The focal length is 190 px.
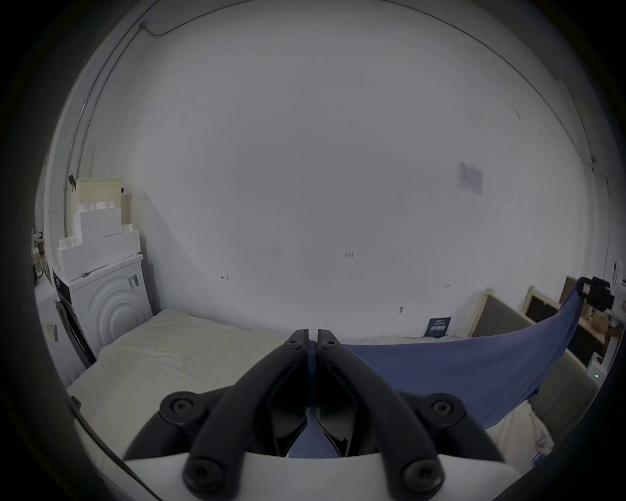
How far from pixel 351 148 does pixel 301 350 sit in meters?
0.87

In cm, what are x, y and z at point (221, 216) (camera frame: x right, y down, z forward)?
(-47.1, -17.6, 86.1)

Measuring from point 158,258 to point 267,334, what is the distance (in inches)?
34.64

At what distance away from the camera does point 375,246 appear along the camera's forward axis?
0.85 metres

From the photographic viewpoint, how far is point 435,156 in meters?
0.73

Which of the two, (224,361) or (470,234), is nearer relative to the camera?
(224,361)

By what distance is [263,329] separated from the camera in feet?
3.12

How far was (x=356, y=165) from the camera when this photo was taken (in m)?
0.77

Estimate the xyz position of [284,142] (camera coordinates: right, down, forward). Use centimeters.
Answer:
(-13.9, -51.3, 76.5)

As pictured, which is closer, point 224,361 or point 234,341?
point 224,361

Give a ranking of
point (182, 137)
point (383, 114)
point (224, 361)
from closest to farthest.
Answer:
1. point (224, 361)
2. point (383, 114)
3. point (182, 137)

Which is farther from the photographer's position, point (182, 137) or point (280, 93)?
point (182, 137)

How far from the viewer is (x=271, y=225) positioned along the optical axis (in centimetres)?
85.6

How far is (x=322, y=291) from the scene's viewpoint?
2.981 feet

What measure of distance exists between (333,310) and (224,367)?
0.60 metres

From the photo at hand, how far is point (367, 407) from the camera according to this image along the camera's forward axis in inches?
1.78

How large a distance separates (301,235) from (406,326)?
0.79 metres

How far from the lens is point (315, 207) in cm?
82.7

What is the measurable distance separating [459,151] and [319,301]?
3.708 feet

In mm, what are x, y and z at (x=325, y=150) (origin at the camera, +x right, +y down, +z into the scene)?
(54, -463, 766)

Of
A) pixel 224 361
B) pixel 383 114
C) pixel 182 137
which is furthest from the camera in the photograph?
pixel 182 137

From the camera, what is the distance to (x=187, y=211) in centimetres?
86.5

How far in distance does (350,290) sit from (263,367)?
87.1cm
